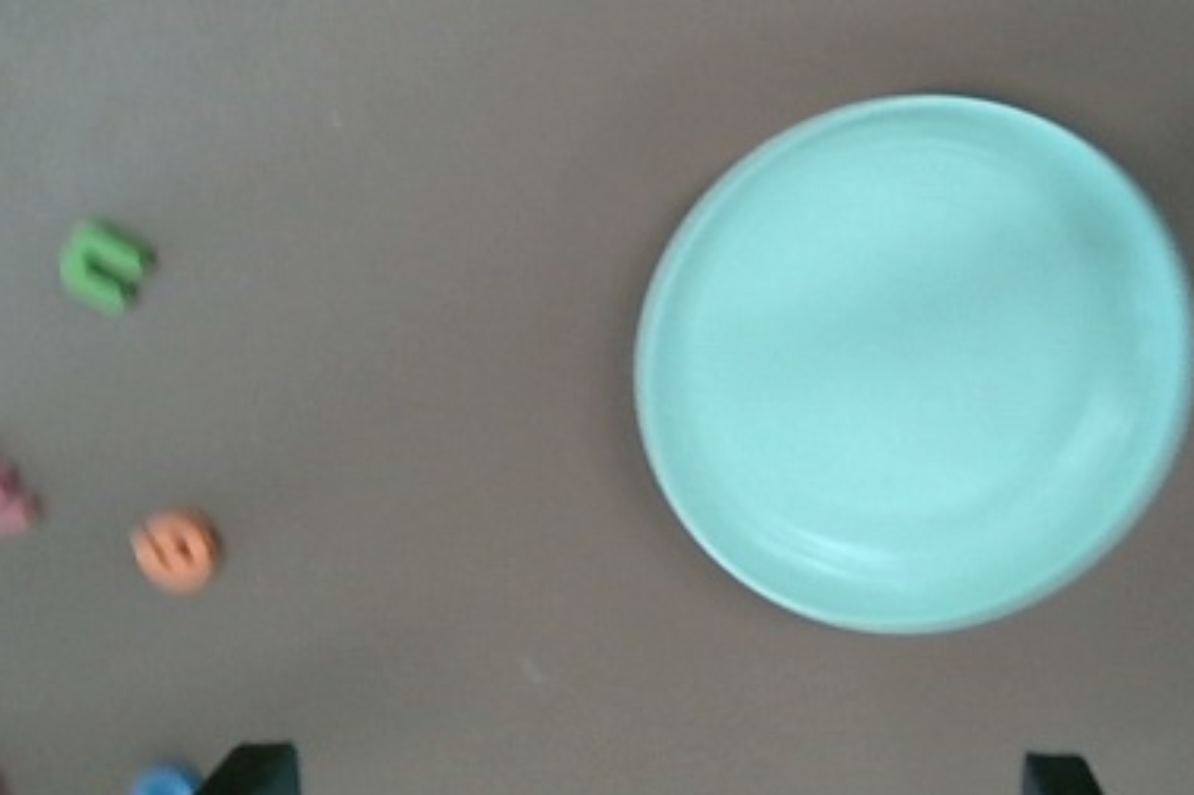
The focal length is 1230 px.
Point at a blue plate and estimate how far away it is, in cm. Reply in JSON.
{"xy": [916, 368], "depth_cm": 45.2}
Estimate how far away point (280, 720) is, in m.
0.48
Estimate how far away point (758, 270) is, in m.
0.43
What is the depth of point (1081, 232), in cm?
43.7
